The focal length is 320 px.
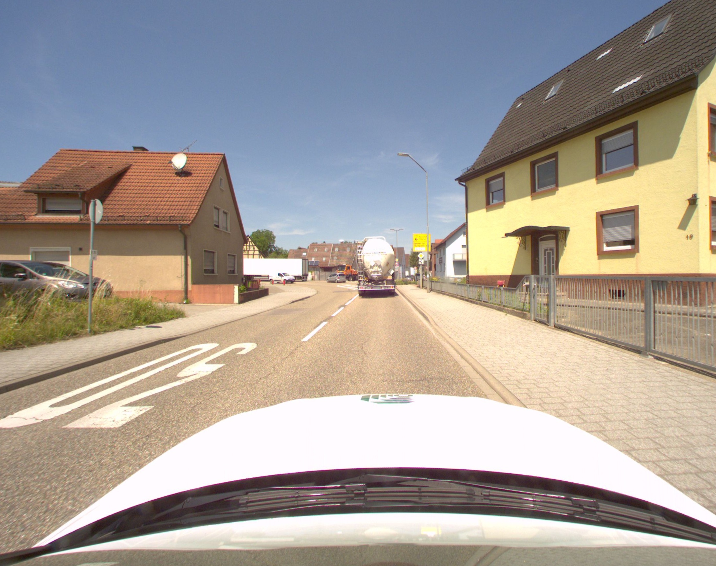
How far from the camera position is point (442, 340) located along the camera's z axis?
722cm

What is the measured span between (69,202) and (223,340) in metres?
15.2

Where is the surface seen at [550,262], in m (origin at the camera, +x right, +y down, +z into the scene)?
(8.56, -0.91, 13.55)

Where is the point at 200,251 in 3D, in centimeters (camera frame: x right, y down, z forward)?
(-846, -167, 1802)

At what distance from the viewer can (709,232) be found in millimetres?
8827

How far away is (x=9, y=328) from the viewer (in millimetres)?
6846

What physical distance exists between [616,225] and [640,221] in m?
0.87

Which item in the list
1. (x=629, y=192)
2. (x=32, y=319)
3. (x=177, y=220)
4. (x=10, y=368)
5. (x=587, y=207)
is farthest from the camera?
(x=177, y=220)

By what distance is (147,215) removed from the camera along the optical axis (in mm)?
16861

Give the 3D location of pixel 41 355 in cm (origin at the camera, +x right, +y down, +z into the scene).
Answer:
(-577, 130, 641)

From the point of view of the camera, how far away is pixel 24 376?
16.9 feet

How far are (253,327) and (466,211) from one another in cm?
1362

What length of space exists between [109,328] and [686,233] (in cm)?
1658

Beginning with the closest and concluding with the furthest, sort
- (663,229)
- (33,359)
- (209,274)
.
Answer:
(33,359) < (663,229) < (209,274)

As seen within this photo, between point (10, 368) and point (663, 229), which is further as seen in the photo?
point (663, 229)

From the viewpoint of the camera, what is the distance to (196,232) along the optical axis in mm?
17661

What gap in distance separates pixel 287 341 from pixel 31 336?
521 centimetres

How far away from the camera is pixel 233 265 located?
23.3 m

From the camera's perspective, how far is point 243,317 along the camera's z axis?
40.8ft

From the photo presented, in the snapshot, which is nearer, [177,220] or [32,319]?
[32,319]

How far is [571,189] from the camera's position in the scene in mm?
12220

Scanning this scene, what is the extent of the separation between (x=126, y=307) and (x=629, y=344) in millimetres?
12652

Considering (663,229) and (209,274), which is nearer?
(663,229)
